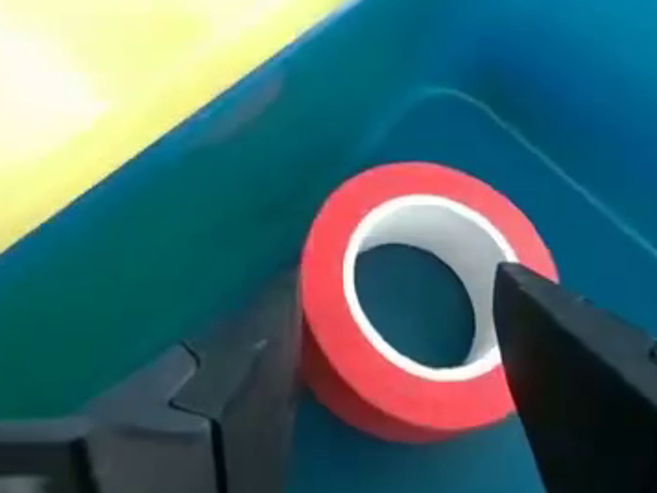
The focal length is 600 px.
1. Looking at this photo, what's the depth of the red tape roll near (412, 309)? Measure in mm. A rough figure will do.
154 mm
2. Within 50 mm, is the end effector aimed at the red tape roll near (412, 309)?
yes
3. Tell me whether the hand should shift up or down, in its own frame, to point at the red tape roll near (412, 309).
down
